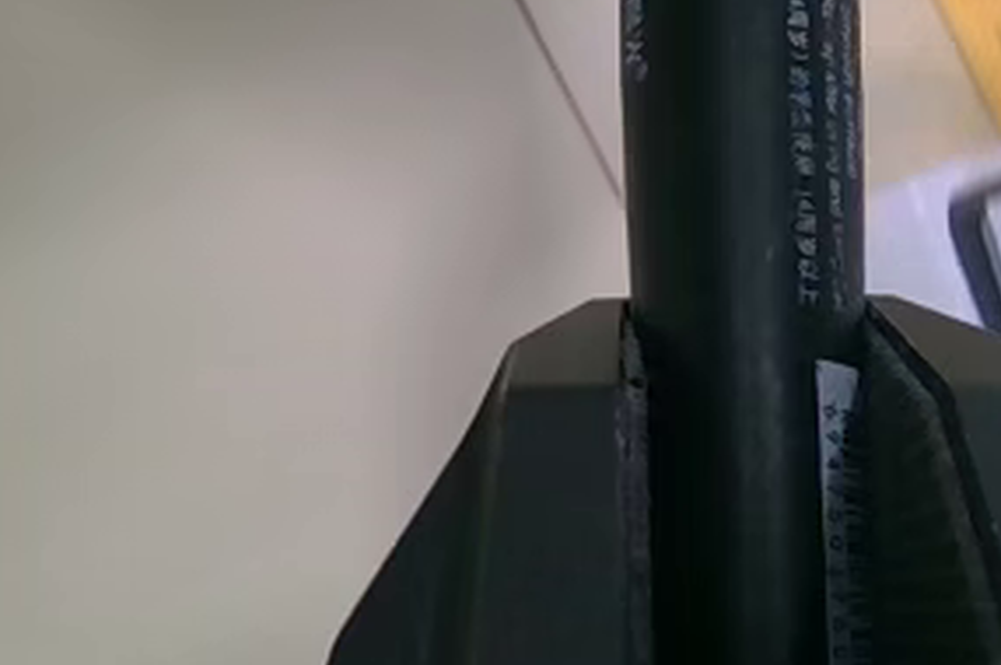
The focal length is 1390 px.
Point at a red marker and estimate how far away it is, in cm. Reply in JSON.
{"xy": [740, 1], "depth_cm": 9.4}
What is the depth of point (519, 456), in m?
0.07
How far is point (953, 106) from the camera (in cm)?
40.9
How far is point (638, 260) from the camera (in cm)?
9.5
